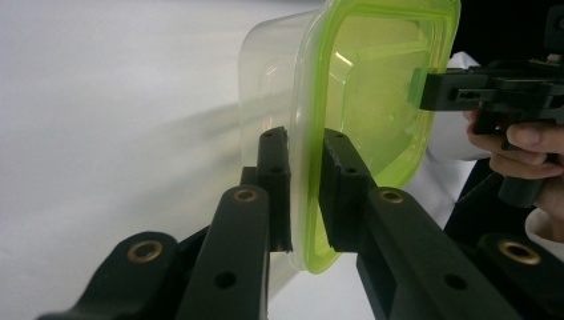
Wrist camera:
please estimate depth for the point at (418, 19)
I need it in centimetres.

Around 16.2 centimetres.

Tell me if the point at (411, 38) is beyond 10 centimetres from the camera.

yes

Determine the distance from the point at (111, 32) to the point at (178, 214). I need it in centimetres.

Approximately 9.0 centimetres.

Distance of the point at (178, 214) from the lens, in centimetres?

It's about 13.1 centimetres away.

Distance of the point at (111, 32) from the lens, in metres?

It's about 0.133 metres away.

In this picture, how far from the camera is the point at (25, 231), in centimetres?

Roughly 9.6 centimetres from the viewpoint.

